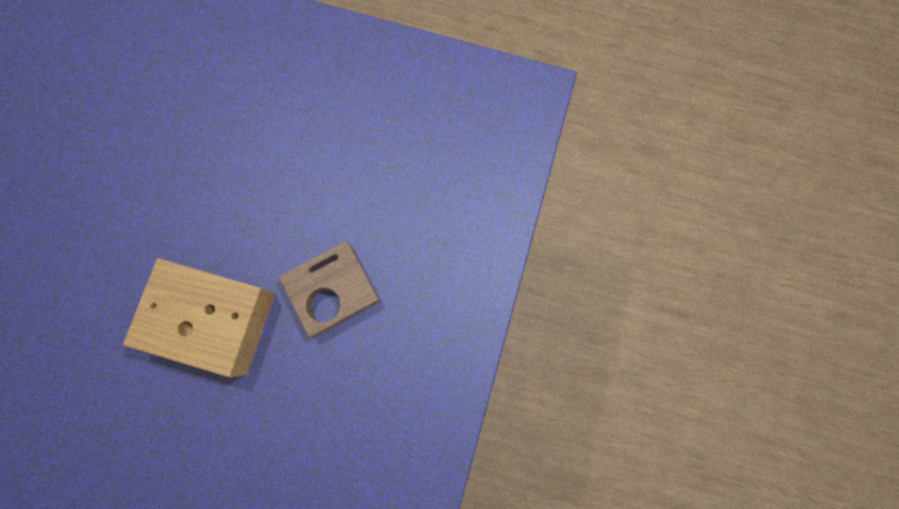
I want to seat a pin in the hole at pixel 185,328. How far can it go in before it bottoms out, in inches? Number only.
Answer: 0.6
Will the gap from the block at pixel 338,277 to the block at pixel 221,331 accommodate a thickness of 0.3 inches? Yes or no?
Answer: Yes
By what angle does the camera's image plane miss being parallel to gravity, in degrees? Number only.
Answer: 80
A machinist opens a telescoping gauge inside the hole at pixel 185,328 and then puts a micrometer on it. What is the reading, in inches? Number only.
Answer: 0.6
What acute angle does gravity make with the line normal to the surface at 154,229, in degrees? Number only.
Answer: 0
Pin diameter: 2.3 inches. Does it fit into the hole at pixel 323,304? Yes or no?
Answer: No
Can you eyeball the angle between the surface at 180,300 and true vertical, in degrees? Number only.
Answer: 90
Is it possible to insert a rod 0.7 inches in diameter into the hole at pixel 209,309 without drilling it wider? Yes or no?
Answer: No
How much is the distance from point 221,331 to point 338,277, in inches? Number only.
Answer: 4.8
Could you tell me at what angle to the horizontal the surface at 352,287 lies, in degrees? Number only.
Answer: 0
